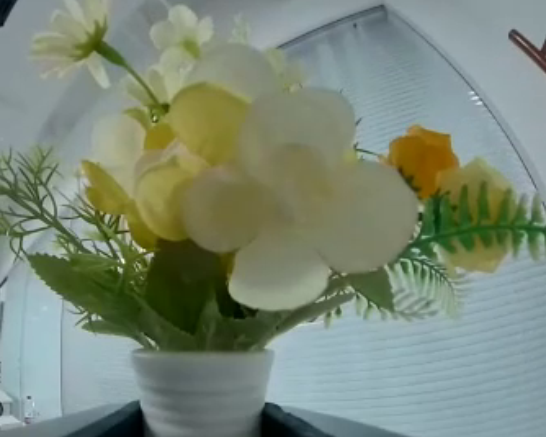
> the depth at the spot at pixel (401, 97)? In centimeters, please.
68.7 cm
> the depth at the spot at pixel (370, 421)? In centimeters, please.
42.7 cm
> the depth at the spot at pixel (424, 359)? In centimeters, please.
44.6 cm
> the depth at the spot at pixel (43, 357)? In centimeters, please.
102.5 cm
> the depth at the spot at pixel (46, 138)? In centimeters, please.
197.9 cm
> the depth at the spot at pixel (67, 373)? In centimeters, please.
86.4 cm
